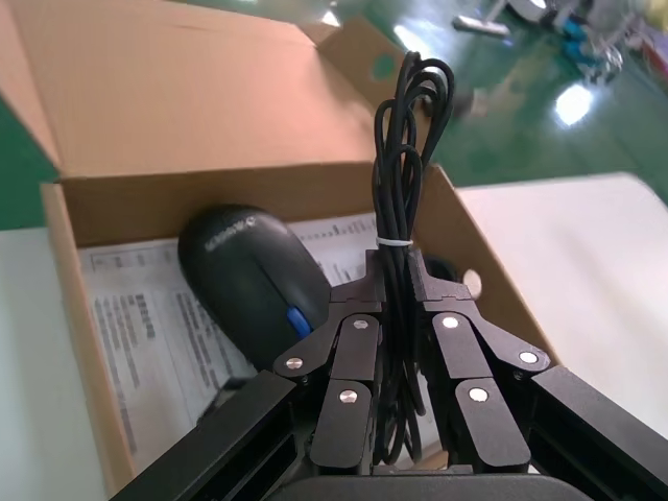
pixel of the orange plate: Can't see any orange plate
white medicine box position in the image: No white medicine box in this image
box in frame: Yes
